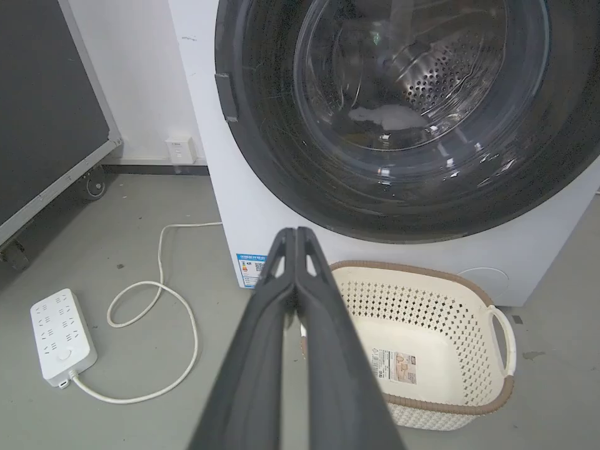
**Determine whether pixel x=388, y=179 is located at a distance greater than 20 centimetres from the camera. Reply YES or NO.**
YES.

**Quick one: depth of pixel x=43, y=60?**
~80.1 centimetres.

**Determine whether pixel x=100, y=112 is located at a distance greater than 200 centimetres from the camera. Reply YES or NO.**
NO.

